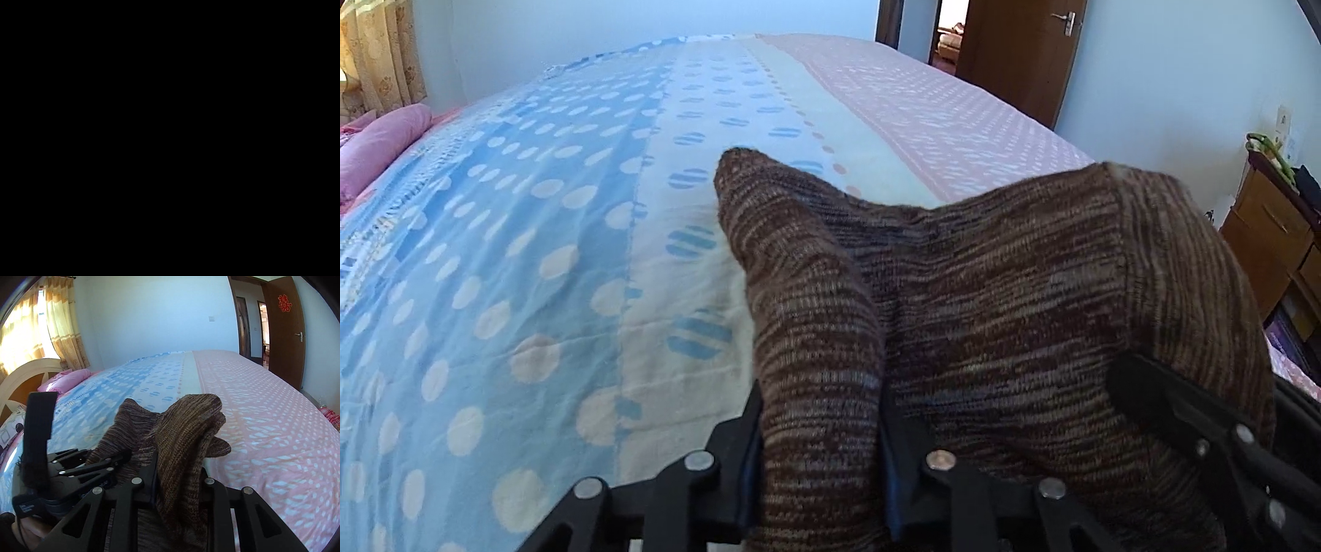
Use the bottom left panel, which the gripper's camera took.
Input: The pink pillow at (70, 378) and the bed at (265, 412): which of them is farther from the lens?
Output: Comparing the bed at (265, 412) and the pink pillow at (70, 378), the more distant object is the pink pillow.
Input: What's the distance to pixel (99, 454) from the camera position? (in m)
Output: Looking through the camera, pixel (99, 454) is about 0.158 m away.
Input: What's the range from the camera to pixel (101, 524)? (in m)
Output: The camera is separated from pixel (101, 524) by 0.045 m.
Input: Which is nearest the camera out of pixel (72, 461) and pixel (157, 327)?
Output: Of pixel (157, 327) and pixel (72, 461), the one nearer the lens is pixel (72, 461).
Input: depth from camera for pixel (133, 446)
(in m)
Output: Pixel (133, 446) lies at roughly 0.173 m from the camera.
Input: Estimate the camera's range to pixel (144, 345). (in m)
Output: Pixel (144, 345) is at a depth of 1.880 m.
